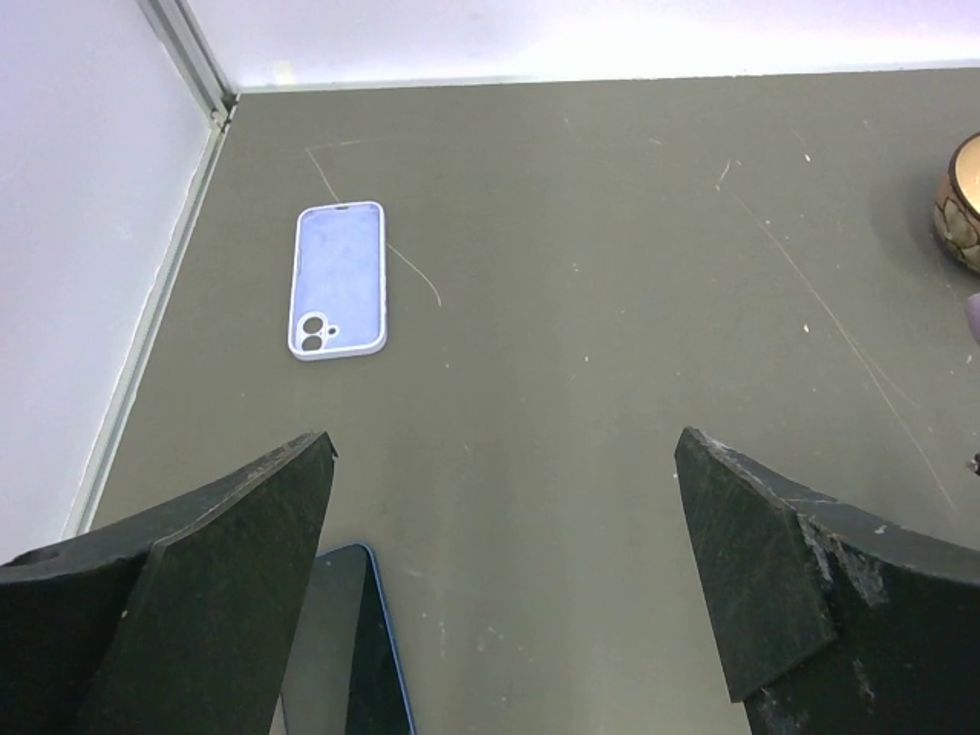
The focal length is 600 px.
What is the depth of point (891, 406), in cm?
41.6
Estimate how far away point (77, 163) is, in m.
0.46
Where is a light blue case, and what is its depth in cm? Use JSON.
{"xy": [339, 320], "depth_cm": 47.9}
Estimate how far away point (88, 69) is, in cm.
47.4
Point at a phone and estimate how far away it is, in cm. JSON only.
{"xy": [342, 682], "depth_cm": 34.9}
